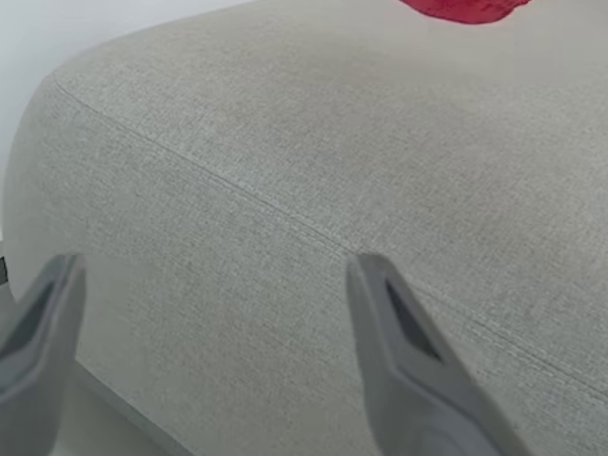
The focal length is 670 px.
Operator: Find the depth of the spot at (48, 227). No need to be exact.
Robot: 0.48 m
Operator: What's the depth of the spot at (155, 314) in this frame? No need to be exact.
Robot: 0.44 m
Operator: Is the spot at (282, 99) nearer to the camera than the spot at (570, 34), or the other way round?
Robot: the spot at (282, 99)
